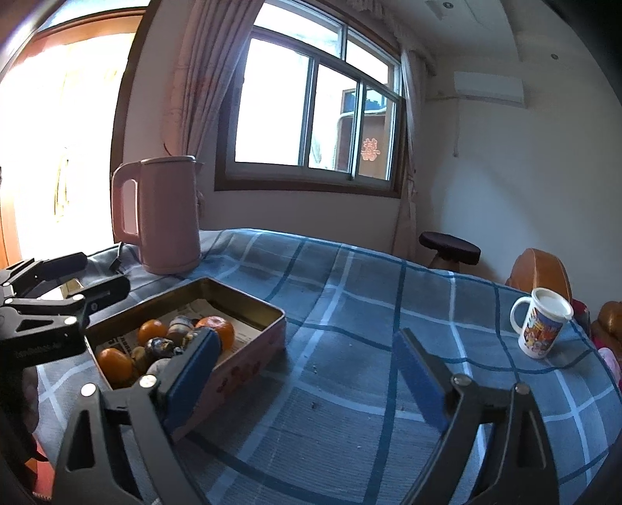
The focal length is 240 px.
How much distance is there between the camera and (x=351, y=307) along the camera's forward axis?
359 millimetres

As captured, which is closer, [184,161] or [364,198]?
[184,161]

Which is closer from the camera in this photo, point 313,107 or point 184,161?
point 184,161

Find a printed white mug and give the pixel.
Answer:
(542, 323)

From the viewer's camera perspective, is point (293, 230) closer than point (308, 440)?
No

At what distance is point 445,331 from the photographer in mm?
318

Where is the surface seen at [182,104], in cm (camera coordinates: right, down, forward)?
(-53.2, -70.9, 76.3)

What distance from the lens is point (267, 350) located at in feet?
0.78

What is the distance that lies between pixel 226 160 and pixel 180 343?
115.7 cm

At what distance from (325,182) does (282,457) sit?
1.64m

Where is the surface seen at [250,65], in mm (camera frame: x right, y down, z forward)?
(-314, -1179, 1004)

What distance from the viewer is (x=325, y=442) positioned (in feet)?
0.52

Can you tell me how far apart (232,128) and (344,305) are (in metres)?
1.14

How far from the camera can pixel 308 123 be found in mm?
1395

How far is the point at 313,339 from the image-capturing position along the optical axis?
292 millimetres

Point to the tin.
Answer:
[249,342]

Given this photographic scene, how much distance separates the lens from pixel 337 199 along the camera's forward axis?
5.641 feet

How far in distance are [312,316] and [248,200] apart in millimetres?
1089

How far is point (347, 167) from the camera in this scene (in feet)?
6.03
